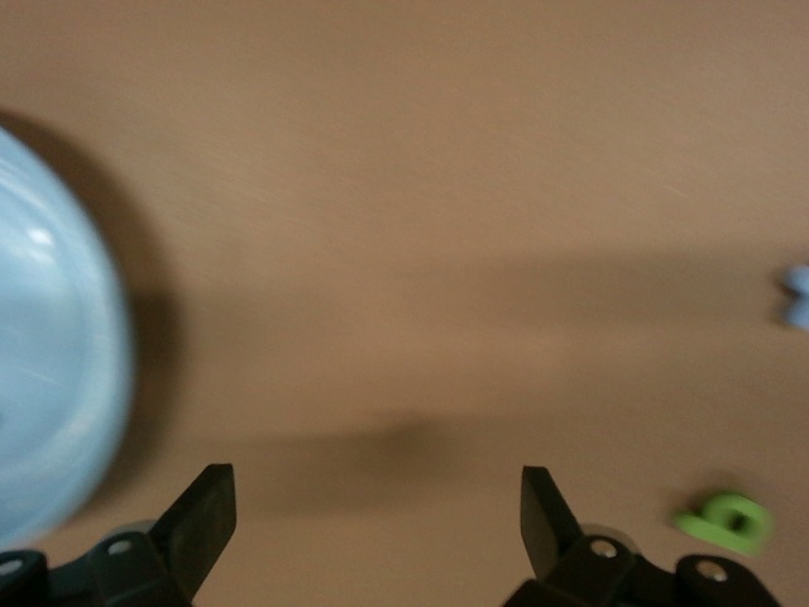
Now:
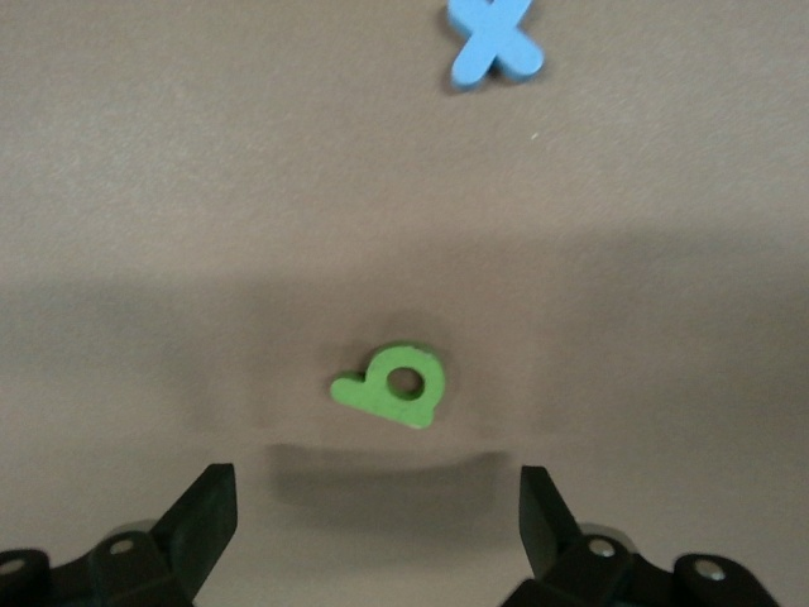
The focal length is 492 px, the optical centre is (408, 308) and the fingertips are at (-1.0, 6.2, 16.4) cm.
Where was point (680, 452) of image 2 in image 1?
out of view
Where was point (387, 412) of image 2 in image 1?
[724, 543]
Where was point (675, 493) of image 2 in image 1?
out of view
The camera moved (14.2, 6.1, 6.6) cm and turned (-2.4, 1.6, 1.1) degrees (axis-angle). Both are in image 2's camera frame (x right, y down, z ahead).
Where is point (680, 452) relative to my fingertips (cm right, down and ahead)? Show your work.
Same point in image 1: out of view, so can't triangulate
Depth by eye: about 15.6 cm
Right of the camera = (x - centre x) * depth / focal length = (680 - 408) * 15.6 / 492 = 8.6 cm
Down from the camera = (y - centre y) * depth / focal length = (452 - 308) * 15.6 / 492 = 4.6 cm
From the fingertips = (right, down, depth) - fingertips = (8.6, 4.6, 15.6) - (-1.0, 6.2, 16.4) = (9.6, -1.6, -0.8) cm
Would the fingertips close on that exact spot? no
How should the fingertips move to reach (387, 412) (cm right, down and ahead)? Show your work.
Same point in image 1: (724, 543)
Lens distortion: small
With the camera's turn undone = (724, 543) rotated by (2.4, -1.6, -1.1) degrees = (703, 509)
Shift in x = 703 - 387 = 316 px
Pixels from centre = 703 - 408 = 295 px
Depth = (focal length * move right - pixels from centre * move ahead) / shift = (492 * 14.2 - 295 * 6.6) / 316 = (6986.4 - 1947) / 316 = 5039.4 / 316 = 15.9 cm
Right of the camera = (x - centre x) * depth / focal length = (387 - 408) * 15.9 / 492 = -0.7 cm
Down from the camera = (y - centre y) * depth / focal length = (412 - 308) * 15.9 / 492 = 3.4 cm
From the fingertips = (right, down, depth) - fingertips = (-0.7, 3.4, 15.9) - (-1.0, 6.2, 16.4) = (0.3, -2.8, -0.5) cm
Would the fingertips close on that exact spot? no
